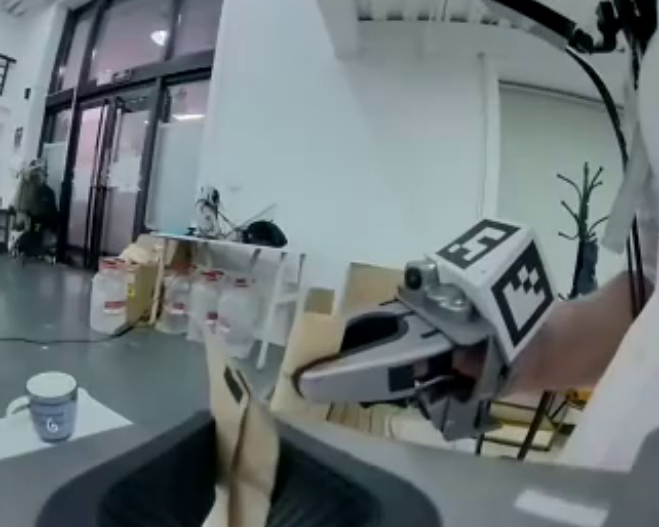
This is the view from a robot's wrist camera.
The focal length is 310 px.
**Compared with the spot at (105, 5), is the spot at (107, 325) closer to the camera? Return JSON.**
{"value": true}

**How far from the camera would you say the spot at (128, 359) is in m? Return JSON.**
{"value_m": 1.50}

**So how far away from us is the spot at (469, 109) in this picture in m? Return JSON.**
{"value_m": 2.28}

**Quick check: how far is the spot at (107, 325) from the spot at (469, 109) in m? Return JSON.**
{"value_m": 3.10}

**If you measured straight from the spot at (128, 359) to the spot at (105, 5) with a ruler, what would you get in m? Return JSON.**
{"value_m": 5.48}

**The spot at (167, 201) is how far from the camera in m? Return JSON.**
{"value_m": 3.12}

